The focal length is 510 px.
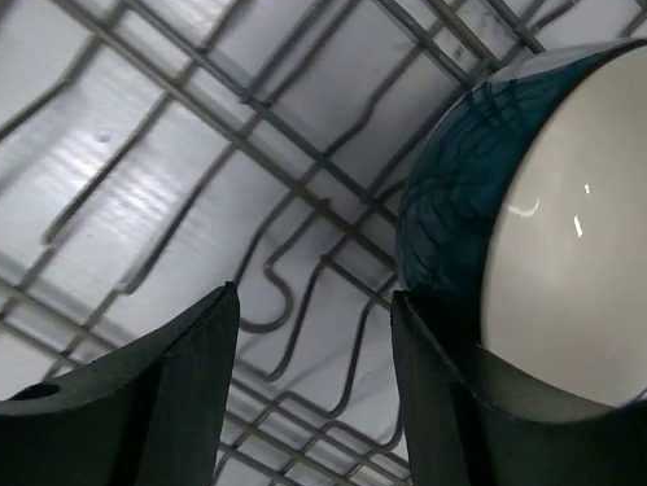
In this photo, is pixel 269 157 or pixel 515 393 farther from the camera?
pixel 269 157

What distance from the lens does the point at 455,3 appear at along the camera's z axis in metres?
0.18

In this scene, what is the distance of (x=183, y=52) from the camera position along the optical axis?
17.8cm

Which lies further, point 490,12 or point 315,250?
point 315,250

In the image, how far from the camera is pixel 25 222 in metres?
0.19

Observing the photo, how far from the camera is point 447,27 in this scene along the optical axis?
183mm

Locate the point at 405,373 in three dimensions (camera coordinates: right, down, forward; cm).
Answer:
(2.0, 3.2, 12.2)

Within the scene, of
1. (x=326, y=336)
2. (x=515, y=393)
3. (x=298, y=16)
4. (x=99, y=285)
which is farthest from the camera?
(x=326, y=336)

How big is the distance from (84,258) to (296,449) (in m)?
0.13

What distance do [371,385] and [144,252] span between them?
119 millimetres

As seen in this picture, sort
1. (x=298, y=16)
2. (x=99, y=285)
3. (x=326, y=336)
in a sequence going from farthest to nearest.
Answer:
(x=326, y=336) → (x=99, y=285) → (x=298, y=16)

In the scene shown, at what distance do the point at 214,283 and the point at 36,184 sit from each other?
0.249 ft

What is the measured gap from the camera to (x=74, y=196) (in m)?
0.19

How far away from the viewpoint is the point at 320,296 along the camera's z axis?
0.22 m

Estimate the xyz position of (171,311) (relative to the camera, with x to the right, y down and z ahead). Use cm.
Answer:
(-6.4, 2.9, 21.4)

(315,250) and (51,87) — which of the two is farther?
(315,250)

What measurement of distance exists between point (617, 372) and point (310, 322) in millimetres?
119

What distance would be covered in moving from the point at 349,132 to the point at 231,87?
0.05 m

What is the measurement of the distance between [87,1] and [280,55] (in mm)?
66

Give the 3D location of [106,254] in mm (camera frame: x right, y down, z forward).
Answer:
(-86, 5, 202)

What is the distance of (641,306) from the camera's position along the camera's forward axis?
0.511 ft

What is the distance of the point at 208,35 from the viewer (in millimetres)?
176

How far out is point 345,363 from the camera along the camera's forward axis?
0.23 m
